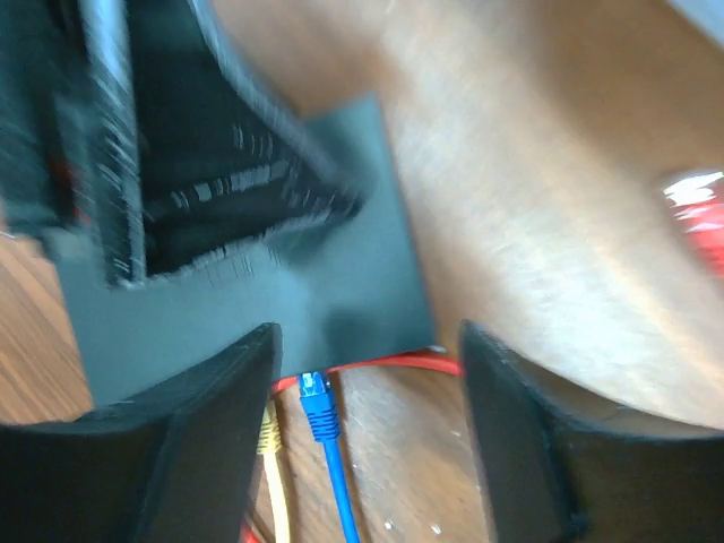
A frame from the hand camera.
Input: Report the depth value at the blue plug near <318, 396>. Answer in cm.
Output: 18.8 centimetres
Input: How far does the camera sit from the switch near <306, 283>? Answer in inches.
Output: 6.9 inches
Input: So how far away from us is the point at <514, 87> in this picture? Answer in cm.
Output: 18.2 centimetres
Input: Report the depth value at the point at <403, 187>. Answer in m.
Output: 0.193 metres
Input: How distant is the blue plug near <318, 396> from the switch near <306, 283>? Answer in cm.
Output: 4.9 centimetres
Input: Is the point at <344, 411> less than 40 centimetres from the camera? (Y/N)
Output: Y
